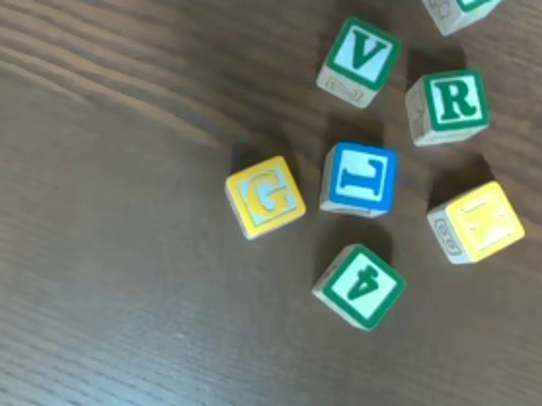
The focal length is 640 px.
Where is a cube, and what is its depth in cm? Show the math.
Position in the image: (266, 196)
Opposite edges: (252, 166), (278, 227)
Size in pixels = √((278 - 252)² + (227 - 166)²) = 66 px
Physical size ≈ 3.1 cm
Distance from the camera = focal length · physical size / size in pixels = 640 · 3.1 / 66 = 30.1 cm
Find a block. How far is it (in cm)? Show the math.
Position in the image: (359, 287)
Opposite edges: (332, 265), (388, 310)
Size in pixels = √((388 - 332)² + (310 - 265)²) = 72 px
Physical size ≈ 3.3 cm
Distance from the camera = focal length · physical size / size in pixels = 640 · 3.3 / 72 = 29.3 cm
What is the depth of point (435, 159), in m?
0.34
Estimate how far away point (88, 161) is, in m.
0.33
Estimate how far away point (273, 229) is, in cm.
32.9
